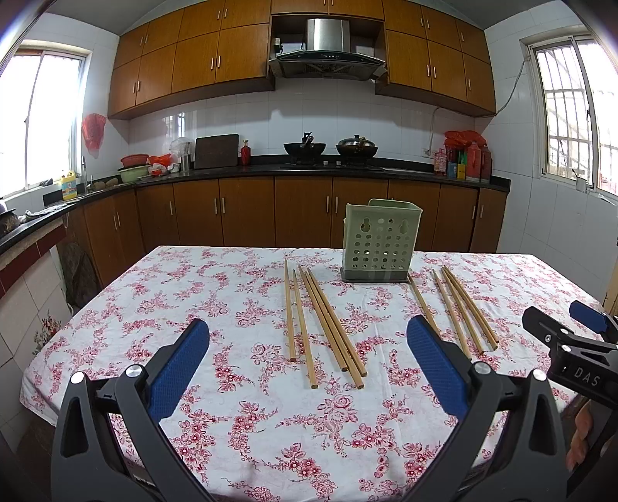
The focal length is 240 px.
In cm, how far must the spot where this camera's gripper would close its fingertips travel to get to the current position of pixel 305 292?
27.4

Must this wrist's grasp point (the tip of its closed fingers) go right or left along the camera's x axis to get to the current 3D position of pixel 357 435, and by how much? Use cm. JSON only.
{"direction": "right", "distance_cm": 4.5}

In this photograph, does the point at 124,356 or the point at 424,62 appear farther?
the point at 424,62

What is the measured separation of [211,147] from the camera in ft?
6.14

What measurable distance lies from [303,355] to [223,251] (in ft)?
1.17

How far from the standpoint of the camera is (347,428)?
174mm

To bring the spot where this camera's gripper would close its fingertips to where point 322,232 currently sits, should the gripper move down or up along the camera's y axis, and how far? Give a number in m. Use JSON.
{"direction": "up", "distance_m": 0.161}

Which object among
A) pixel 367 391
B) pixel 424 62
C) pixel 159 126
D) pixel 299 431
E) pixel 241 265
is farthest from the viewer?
pixel 159 126

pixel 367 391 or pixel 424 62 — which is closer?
pixel 367 391

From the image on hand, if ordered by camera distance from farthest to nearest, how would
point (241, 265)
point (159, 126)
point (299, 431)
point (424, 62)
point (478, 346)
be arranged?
point (159, 126) → point (424, 62) → point (241, 265) → point (478, 346) → point (299, 431)

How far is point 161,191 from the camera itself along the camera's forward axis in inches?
59.01

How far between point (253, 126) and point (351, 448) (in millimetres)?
2199

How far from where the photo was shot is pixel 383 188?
152.0cm

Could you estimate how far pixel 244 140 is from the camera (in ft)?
6.28

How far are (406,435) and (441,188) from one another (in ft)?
5.68

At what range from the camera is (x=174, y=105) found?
1.73 metres

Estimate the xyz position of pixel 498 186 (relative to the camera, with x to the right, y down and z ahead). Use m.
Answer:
(1.609, -0.545, 1.487)

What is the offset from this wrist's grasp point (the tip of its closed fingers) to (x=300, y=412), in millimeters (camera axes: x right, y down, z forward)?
(-7, 121, 61)

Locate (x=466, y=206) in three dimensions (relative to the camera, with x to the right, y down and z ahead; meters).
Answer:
(1.235, -0.349, 1.545)

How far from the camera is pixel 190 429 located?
15.6 cm

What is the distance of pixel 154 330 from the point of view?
10.94 inches

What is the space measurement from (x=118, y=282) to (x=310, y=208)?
1310mm

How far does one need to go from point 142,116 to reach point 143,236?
4.505 feet

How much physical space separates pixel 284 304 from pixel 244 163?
6.049 feet

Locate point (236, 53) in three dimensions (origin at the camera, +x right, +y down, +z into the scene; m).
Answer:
(-0.550, -1.511, 1.297)

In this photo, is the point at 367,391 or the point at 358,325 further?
the point at 358,325

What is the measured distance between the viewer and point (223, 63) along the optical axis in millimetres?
1326
